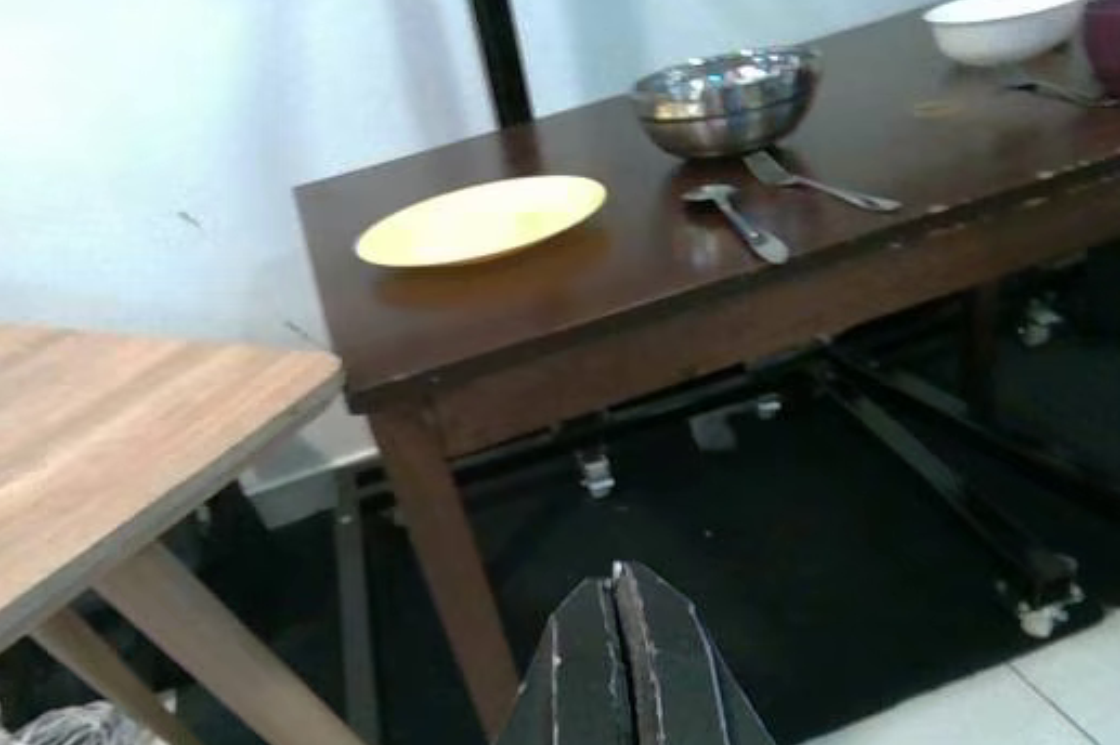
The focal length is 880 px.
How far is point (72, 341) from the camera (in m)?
0.694
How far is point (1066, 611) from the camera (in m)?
1.079
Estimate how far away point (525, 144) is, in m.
0.982
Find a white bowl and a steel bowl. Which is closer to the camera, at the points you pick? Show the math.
White bowl: pixel (1006, 24), depth ≈ 80.5 cm
Steel bowl: pixel (722, 105), depth ≈ 70.9 cm
Depths: 70.9 < 80.5
Answer: steel bowl
